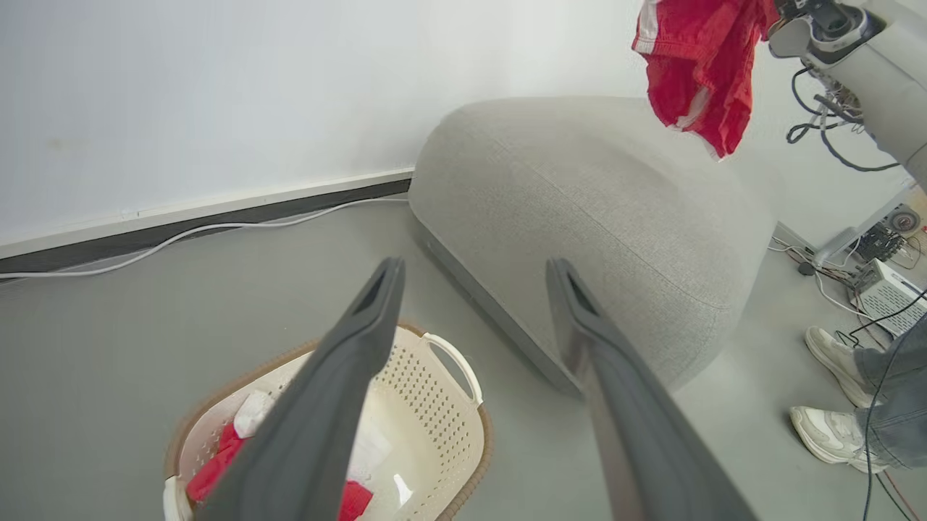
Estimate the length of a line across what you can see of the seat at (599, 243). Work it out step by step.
Physical size ≈ 50.2 cm
Edges: (418, 162), (744, 308)
Size in pixels = √((744 - 418)² + (308 - 162)²) = 357 px
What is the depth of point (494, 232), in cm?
51.5
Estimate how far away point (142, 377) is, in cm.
38.5
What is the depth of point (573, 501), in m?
0.47
